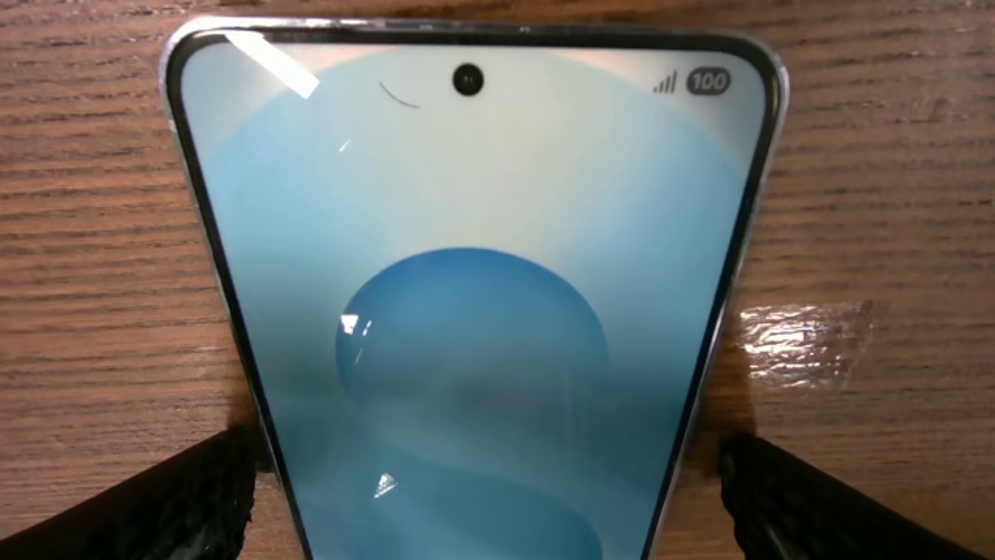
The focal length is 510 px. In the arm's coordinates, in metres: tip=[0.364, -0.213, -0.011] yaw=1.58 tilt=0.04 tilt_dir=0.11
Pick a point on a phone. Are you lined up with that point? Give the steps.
Phone: pixel (484, 280)
Spot straight below the gripper: (493, 459)
Error right in the picture ~ -0.002 m
Error up in the picture ~ 0.040 m
Picture right, in the arm's axes = (cos(yaw), sin(yaw)) = (cos(1.58), sin(1.58)) = (-0.009, 1.000)
Picture up, in the arm's axes = (-sin(yaw), cos(yaw)) = (-1.000, -0.009)
Move = error right * picture right + error up * picture up = -0.002 * (-0.009, 1.000) + 0.040 * (-1.000, -0.009) = (-0.040, -0.002) m
Target = tip + move = (0.364, -0.213) + (-0.040, -0.002) = (0.324, -0.215) m
Length of the move = sqrt((-0.040)**2 + (-0.002)**2) = 0.040 m
Lined up (within 0.02 m)? 0.040 >= 0.02, so no
